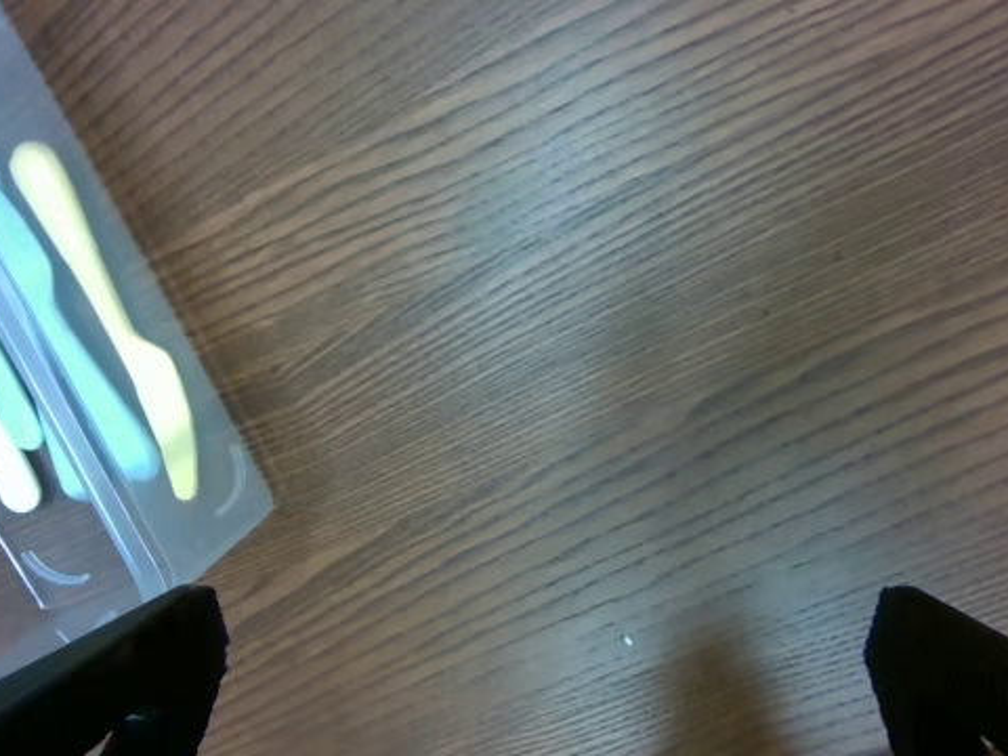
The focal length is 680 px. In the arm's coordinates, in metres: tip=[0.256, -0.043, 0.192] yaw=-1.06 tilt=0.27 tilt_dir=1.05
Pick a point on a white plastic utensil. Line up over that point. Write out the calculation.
White plastic utensil: pixel (3, 458)
Where the gripper would land: (605, 364)
Error right in the image ≈ -0.302 m
Error up in the image ≈ -0.058 m
Image right, in the arm's axes = (cos(yaw), sin(yaw)) = (cos(-1.06), sin(-1.06)) = (0.489, -0.872)
Image up, in the arm's axes = (-sin(yaw), cos(yaw)) = (0.872, 0.489)
Move = error right * image right + error up * image up = -0.302 * (0.489, -0.872) + (-0.058) * (0.872, 0.489) = (-0.198, 0.235) m
Goal = tip + move = (0.256, -0.043) + (-0.198, 0.235) = (0.058, 0.192) m
Distance to move = sqrt((-0.198)^2 + 0.235^2) = 0.307 m
Lined up before the move (within 0.02 m)? 0.307 >= 0.02, so no
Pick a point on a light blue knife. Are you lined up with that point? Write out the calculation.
Light blue knife: pixel (129, 444)
Where the gripper would land: (605, 364)
Error right in the image ≈ -0.227 m
Error up in the image ≈ -0.045 m
Image right, in the arm's axes = (cos(yaw), sin(yaw)) = (cos(-1.06), sin(-1.06)) = (0.489, -0.872)
Image up, in the arm's axes = (-sin(yaw), cos(yaw)) = (0.872, 0.489)
Move = error right * image right + error up * image up = -0.227 * (0.489, -0.872) + (-0.045) * (0.872, 0.489) = (-0.150, 0.176) m
Goal = tip + move = (0.256, -0.043) + (-0.150, 0.176) = (0.106, 0.133) m
Distance to move = sqrt((-0.150)^2 + 0.176^2) = 0.231 m
Lined up (within 0.02 m)? 0.231 >= 0.02, so no
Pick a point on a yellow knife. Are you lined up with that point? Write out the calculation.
Yellow knife: pixel (34, 164)
Where the gripper would land: (605, 364)
Error right in the image ≈ -0.256 m
Error up in the image ≈ 0.084 m
Image right, in the arm's axes = (cos(yaw), sin(yaw)) = (cos(-1.06), sin(-1.06)) = (0.489, -0.872)
Image up, in the arm's axes = (-sin(yaw), cos(yaw)) = (0.872, 0.489)
Move = error right * image right + error up * image up = -0.256 * (0.489, -0.872) + 0.084 * (0.872, 0.489) = (-0.052, 0.264) m
Goal = tip + move = (0.256, -0.043) + (-0.052, 0.264) = (0.204, 0.221) m
Distance to move = sqrt((-0.052)^2 + 0.264^2) = 0.269 m
Lined up (within 0.02 m)? 0.269 >= 0.02, so no
